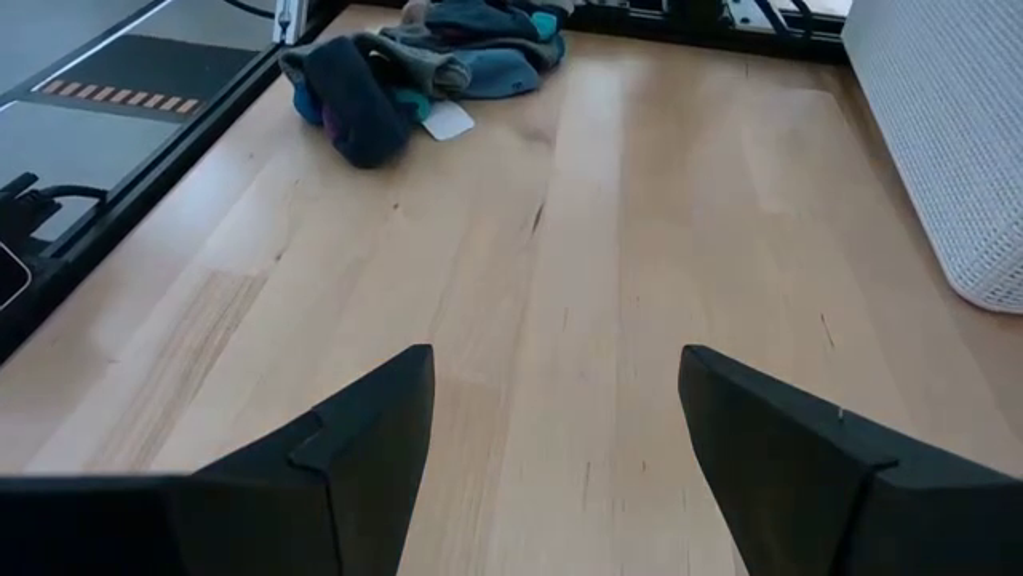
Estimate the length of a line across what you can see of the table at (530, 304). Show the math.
Actual span ~ 50.0 cm
Opposite edges: (63, 304), (966, 304)
Span in pixels = 966 - 63 = 903 px
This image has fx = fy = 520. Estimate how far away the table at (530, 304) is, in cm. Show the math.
Distance from the camera = focal length * actual span / span in pixels = 520 * 50.0 / 903 = 28.8 cm
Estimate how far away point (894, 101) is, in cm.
37.6
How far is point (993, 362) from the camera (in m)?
0.271
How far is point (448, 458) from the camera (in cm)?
22.3
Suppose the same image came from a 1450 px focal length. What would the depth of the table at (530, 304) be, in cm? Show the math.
Distance from the camera = focal length * actual span / span in pixels = 1450 * 50.0 / 903 = 80.3 cm
